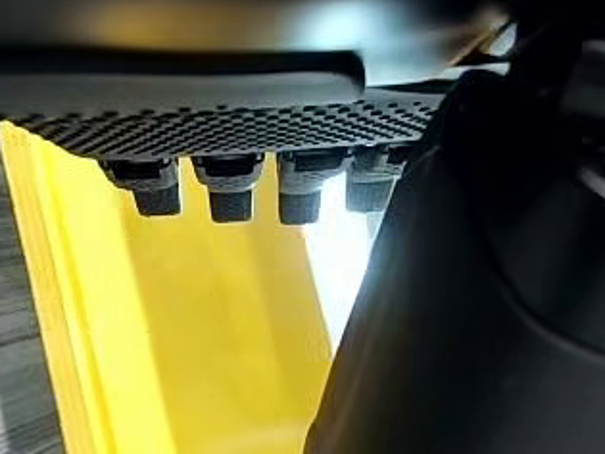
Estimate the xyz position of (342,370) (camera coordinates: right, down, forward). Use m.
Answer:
(0.006, 0.022, 0.090)

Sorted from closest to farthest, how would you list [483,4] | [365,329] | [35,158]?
1. [483,4]
2. [365,329]
3. [35,158]

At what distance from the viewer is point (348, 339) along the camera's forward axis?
0.288ft

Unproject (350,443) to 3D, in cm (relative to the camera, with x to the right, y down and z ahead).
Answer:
(0.7, 3.1, 8.6)

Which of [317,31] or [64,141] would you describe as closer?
[317,31]

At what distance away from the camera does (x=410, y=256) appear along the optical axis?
0.242 ft

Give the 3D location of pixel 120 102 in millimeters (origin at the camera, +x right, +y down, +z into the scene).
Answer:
(-23, -15, 70)

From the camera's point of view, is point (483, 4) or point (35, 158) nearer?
point (483, 4)

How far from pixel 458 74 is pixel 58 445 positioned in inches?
31.84

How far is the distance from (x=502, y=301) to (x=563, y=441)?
1.7 centimetres

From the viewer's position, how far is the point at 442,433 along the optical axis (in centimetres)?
7.4

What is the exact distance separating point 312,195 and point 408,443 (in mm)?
85

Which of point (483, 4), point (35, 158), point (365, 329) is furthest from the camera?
point (35, 158)

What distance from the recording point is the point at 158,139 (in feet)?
0.302

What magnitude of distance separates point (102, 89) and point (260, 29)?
0.072 ft

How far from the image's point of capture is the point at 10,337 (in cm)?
70.6

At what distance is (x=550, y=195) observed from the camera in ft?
0.192

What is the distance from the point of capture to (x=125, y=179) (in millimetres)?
137

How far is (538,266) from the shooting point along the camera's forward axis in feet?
0.202

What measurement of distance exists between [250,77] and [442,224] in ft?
0.090

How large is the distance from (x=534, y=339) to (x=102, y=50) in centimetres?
5.5

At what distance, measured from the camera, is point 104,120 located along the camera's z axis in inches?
3.18
